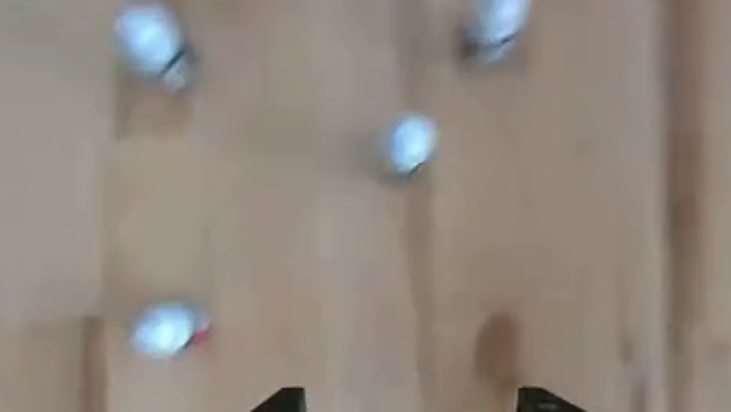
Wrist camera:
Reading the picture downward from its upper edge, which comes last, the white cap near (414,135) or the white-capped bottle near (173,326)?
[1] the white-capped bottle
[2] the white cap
[1]
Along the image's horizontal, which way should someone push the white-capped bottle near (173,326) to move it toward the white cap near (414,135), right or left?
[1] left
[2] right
[2]
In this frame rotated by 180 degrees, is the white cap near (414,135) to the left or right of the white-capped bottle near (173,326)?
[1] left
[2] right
[1]
